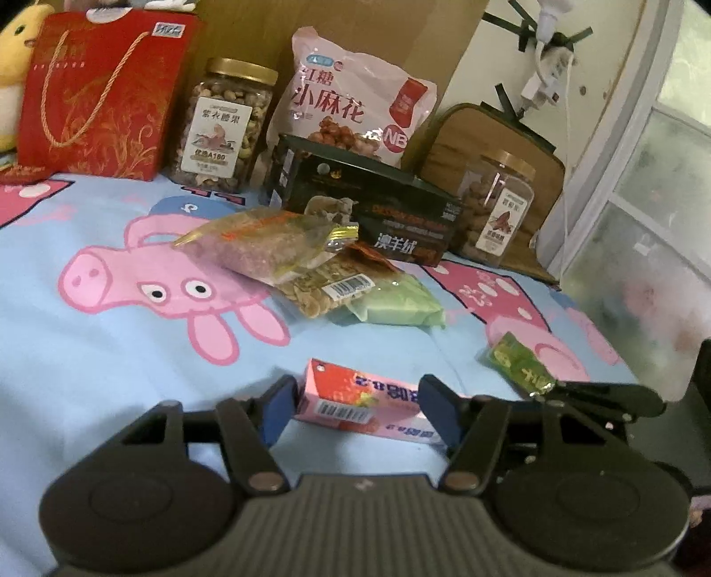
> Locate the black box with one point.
(369,208)
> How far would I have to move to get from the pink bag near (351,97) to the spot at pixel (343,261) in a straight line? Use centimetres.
26.3 centimeters
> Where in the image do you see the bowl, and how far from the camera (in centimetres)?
No bowl in view
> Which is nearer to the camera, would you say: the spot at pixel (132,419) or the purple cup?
Not in this picture
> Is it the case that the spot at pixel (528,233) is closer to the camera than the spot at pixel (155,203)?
No
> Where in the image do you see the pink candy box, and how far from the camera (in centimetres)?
(355,401), 14.2 centimeters
